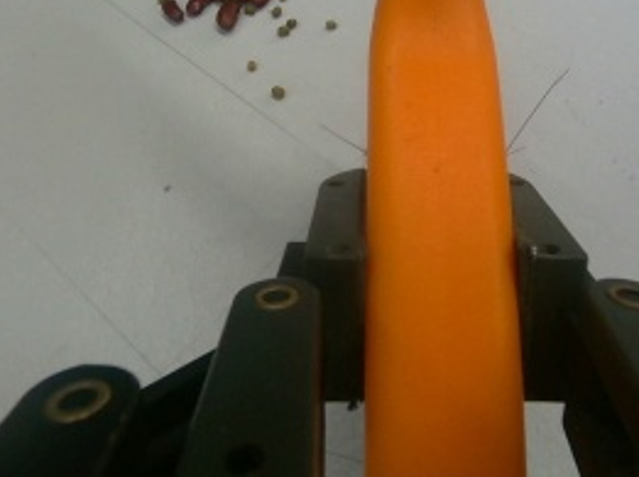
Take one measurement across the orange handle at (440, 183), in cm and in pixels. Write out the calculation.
True span ≈ 2.3 cm
Endpoints: (368, 183), (508, 183)
Span in pixels = 508 - 368 = 140 px
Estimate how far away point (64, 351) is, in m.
0.168
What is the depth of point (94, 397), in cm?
5.7
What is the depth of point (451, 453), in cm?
6.9
